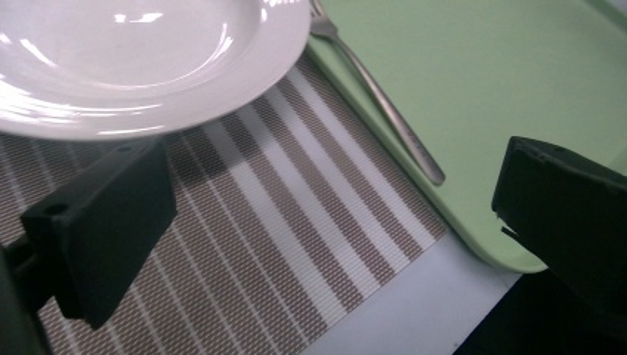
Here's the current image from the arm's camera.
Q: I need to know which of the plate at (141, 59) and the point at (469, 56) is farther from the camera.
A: the point at (469, 56)
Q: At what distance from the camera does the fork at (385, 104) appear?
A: 0.219 meters
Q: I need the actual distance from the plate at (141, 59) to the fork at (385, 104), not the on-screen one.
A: 0.156 meters
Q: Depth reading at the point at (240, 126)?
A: 0.190 meters
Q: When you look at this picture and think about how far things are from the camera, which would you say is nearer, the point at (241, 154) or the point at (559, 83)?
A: the point at (241, 154)
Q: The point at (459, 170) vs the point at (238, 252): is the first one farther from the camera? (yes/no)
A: yes
